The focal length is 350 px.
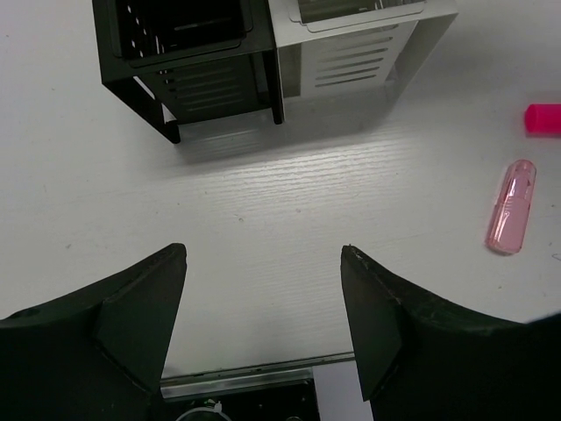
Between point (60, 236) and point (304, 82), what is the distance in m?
0.27

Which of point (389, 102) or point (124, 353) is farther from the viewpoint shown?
point (389, 102)

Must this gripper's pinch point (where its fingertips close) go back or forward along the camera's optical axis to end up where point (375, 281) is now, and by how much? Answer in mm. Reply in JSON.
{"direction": "back", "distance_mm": 49}

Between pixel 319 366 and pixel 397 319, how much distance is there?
0.25m

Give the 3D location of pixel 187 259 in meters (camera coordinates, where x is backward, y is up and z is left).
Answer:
(-0.323, -0.042, 0.081)

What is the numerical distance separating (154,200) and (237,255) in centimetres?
9.6

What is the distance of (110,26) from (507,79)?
339mm

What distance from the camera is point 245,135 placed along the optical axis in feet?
1.08

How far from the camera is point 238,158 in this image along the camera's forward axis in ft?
1.07

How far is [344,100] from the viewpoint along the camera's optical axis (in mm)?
326

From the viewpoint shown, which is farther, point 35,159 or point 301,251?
point 35,159

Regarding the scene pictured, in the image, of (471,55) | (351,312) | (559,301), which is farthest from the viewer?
(471,55)

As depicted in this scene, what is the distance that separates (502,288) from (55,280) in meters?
0.42

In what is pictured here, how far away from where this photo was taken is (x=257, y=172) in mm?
325

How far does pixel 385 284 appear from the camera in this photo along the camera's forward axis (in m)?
0.10

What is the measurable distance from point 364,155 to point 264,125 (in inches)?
3.87

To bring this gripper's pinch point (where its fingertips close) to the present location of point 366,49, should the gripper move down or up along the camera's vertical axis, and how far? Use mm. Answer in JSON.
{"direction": "up", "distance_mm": 130}

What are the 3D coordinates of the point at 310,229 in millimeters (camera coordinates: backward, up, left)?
(-318, -14, -34)

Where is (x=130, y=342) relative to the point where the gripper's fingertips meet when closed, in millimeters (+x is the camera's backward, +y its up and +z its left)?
(54, -19, 35)

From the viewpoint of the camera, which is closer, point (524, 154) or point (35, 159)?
point (524, 154)

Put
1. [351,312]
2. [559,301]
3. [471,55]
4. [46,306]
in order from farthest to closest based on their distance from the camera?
[471,55]
[559,301]
[351,312]
[46,306]

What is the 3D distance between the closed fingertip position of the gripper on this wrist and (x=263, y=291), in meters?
0.18

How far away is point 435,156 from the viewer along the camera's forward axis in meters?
0.32

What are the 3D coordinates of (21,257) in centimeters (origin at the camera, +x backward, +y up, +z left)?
(-33.3, -4.3, 24.7)

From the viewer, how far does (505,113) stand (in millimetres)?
317

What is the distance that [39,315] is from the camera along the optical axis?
0.07 meters

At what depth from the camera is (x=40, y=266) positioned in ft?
1.09
